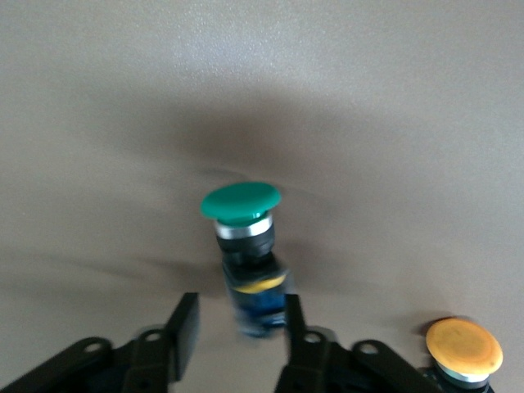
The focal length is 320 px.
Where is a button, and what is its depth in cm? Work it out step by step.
Position in the image: (243, 246)
Endpoints: (234, 184), (281, 326)
Apparent size = √((281 - 234)² + (326 - 184)²) = 150 px
Physical size ≈ 7.4 cm
Distance = focal length · physical size / apparent size = 320 · 7.4 / 150 = 15.8 cm
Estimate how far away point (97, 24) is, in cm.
14.8
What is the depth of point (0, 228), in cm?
17.9
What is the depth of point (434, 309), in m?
0.204
